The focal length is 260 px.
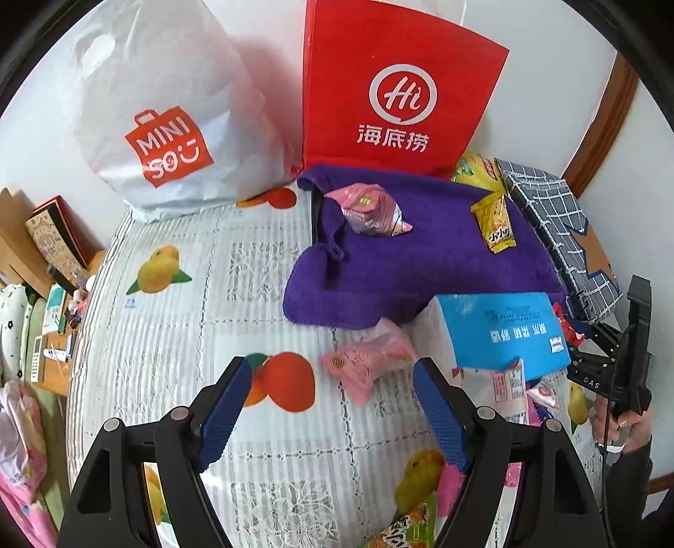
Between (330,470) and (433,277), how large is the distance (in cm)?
22.1

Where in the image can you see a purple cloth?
[421,261]

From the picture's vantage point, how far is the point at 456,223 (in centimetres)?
33.1

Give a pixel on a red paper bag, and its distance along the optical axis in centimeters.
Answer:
[396, 93], 23.0 centimeters

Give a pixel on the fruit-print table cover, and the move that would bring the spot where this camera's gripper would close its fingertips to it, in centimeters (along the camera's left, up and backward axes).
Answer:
[177,321], offset (15.2, 0.7, -8.9)

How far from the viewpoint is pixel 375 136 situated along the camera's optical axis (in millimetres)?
286

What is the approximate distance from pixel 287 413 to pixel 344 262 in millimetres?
159

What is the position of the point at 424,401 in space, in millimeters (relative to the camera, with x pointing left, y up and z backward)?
(-37, -44, -95)

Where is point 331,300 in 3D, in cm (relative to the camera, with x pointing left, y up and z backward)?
(0.1, -0.6, -21.1)

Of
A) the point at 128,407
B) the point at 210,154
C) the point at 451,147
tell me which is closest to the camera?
the point at 128,407

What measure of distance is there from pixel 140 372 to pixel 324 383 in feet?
0.578

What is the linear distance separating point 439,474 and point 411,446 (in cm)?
3.9

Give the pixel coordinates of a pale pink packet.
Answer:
[371,363]

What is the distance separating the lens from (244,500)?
0.144 meters

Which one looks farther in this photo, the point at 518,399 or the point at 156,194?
the point at 156,194

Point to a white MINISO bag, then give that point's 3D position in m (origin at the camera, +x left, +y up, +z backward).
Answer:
(164, 118), at (0.169, 0.175, -0.174)

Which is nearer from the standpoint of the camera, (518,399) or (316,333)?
(518,399)

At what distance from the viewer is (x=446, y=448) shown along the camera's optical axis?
0.070 meters

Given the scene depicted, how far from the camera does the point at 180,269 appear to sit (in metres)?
0.251

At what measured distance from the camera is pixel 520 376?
5.63 inches

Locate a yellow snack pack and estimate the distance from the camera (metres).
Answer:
(495,224), 0.300 metres

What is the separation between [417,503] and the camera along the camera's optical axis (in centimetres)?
15.1

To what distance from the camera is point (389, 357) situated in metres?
0.193
